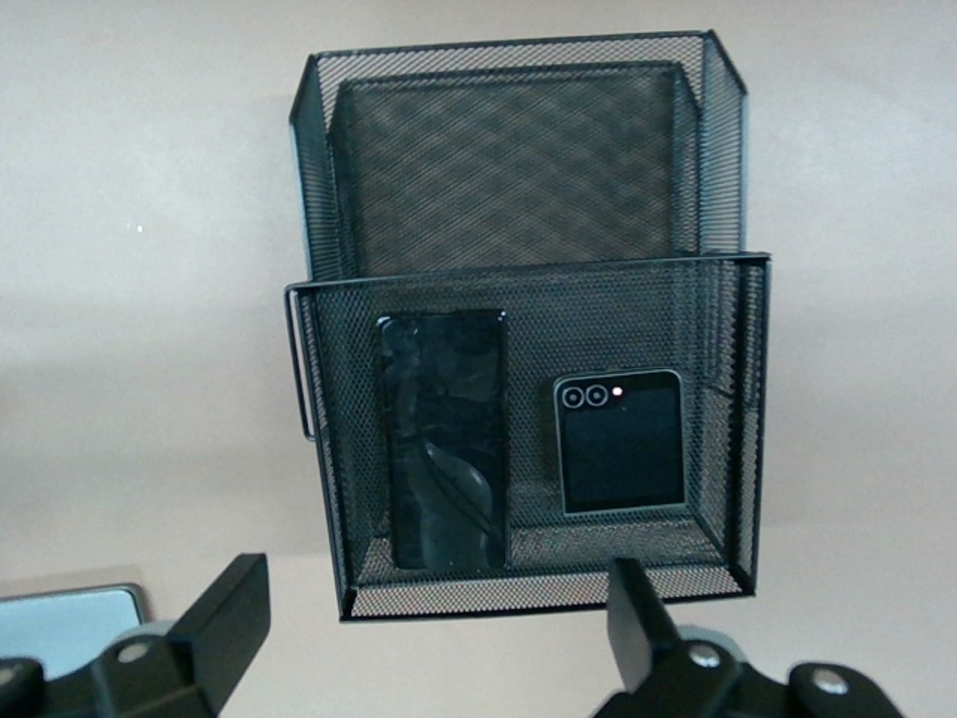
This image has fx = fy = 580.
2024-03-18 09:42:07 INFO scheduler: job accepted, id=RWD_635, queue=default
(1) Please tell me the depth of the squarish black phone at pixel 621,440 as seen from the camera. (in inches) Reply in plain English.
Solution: The depth is 13.0 inches.
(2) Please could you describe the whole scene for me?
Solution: A black metal mesh organiser rests on a plain, pale surface, with its rear section looking empty and two dark, phone-like devices in its front section. Two black gripper fingers reach in from the bottom edge. A light blue, rounded-corner object is partly visible at the lower left.
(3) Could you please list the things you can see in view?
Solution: I can see black mesh baskets, a long dark phone, a squarish phone with two camera lenses, part of a light blue object and black gripper fingers.
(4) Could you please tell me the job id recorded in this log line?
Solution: The job id is RWD_635.
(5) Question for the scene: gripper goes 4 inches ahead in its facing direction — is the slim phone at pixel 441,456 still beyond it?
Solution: yes
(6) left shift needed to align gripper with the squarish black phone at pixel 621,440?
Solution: no
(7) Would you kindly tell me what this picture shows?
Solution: The picture shows a black wire mesh container on a pale surface with two dark phones in its front section, seen from above a gripper.
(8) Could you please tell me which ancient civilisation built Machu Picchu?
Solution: The Inca civilisation
